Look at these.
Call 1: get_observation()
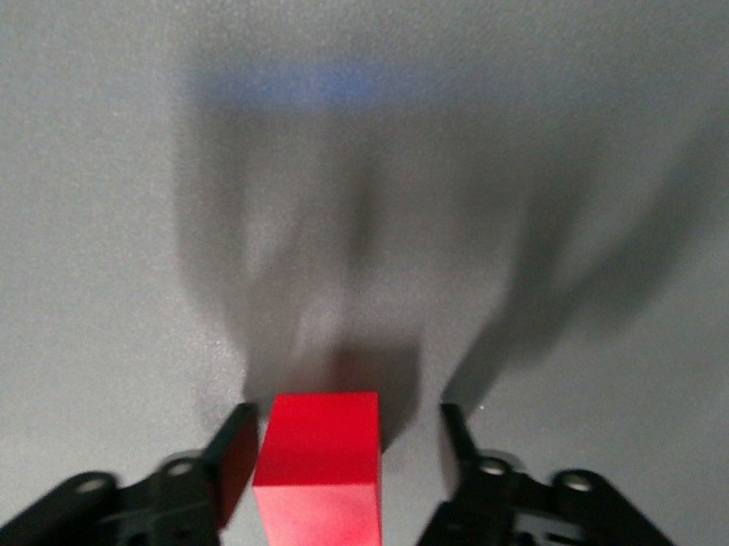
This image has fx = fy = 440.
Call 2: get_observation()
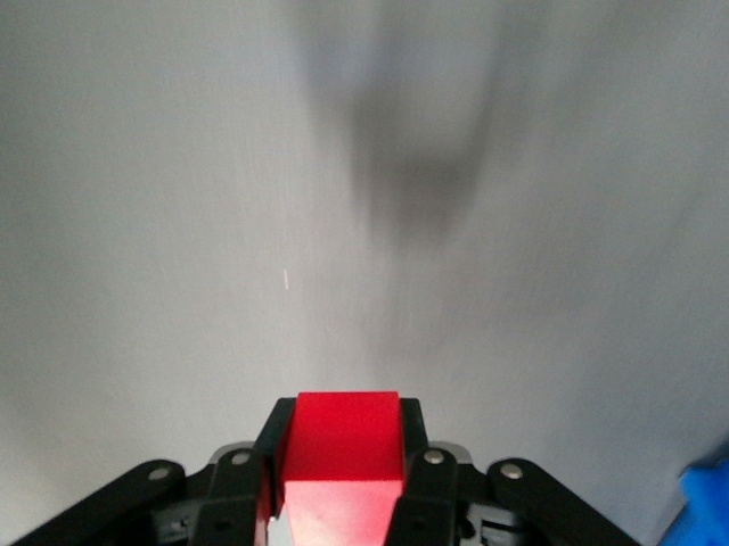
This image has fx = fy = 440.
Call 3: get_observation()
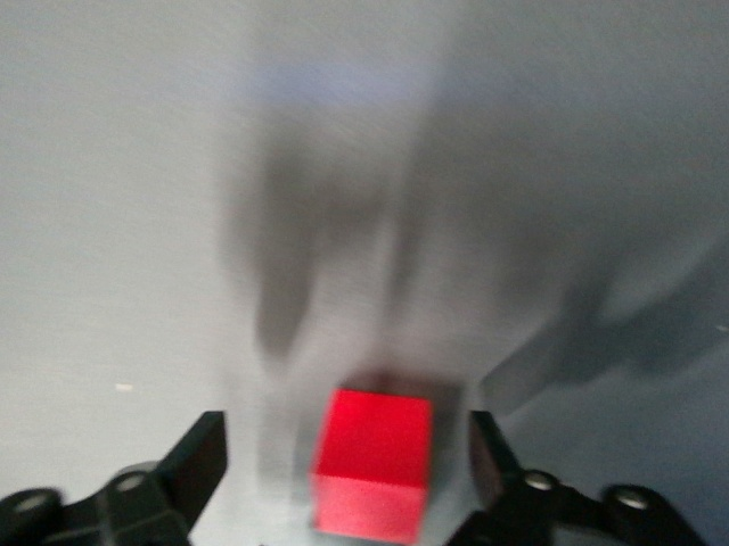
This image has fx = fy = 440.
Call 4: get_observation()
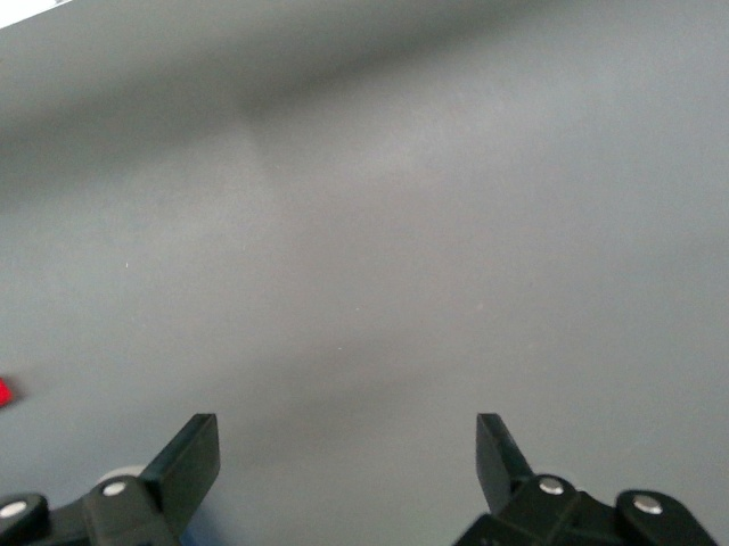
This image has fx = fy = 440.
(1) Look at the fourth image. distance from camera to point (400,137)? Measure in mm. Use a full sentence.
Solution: Point (400,137) lies at roughly 540 mm from the camera.
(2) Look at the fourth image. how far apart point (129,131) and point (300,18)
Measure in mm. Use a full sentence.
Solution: In the real scene, point (129,131) and point (300,18) are separated by 249 mm, point to point.
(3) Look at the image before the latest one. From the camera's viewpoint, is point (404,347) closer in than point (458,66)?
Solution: no
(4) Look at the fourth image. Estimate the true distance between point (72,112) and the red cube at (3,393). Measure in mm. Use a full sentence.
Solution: Point (72,112) and the red cube at (3,393) are 384 mm apart.
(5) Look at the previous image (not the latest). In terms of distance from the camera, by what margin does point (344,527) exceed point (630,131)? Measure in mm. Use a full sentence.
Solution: The distance from the camera to point (344,527) exceeds that to point (630,131) by 41 mm.
